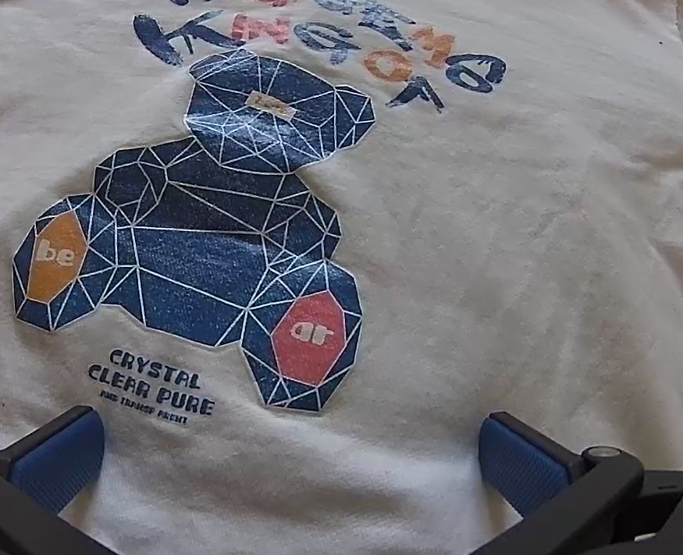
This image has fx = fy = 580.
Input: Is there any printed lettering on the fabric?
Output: Yes, there is.
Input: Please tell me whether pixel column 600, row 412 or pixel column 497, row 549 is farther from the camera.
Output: Pixel column 600, row 412 lies farther out.
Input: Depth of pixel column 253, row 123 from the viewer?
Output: I'd estimate 18.6 cm.
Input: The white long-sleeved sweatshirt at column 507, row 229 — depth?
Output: 17.9 cm from the camera.
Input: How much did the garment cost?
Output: I can't tell the garment's price from a photo.
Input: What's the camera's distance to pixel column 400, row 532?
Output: Estimated at 13.3 cm.
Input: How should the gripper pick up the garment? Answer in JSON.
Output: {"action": "pinch a fold of plain fabric and lift slowly", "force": "gentle", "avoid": "scraping the printed design"}
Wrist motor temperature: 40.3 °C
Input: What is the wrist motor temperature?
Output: The wrist motor temperature is 40.3 °C.
